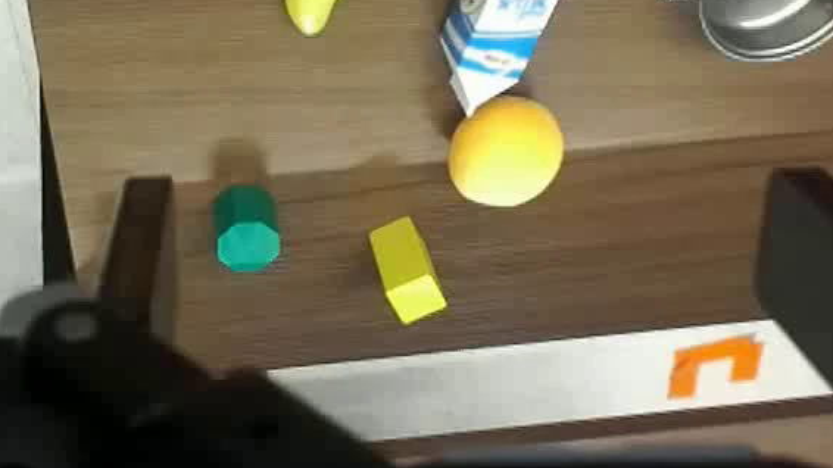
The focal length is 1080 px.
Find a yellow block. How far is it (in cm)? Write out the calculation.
Location: (406, 273)
Endpoints: (388, 224), (422, 318)
Apparent size = √((422 − 388)² + (318 − 224)²) = 100 px
Real size ≈ 6.6 cm
Distance = focal length × real size / apparent size = 1080 × 6.6 / 100 = 71.3 cm
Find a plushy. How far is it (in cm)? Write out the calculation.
Location: (508, 152)
Endpoints: (448, 152), (564, 152)
Apparent size = 564 − 448 = 116 px
Real size ≈ 7.1 cm
Distance = focal length × real size / apparent size = 1080 × 7.1 / 116 = 66.1 cm
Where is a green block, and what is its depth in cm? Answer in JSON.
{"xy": [249, 228], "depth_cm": 67.2}
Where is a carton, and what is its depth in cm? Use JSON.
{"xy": [508, 9], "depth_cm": 60.9}
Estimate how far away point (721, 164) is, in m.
0.715
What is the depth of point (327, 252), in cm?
72.6
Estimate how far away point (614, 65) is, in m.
0.667
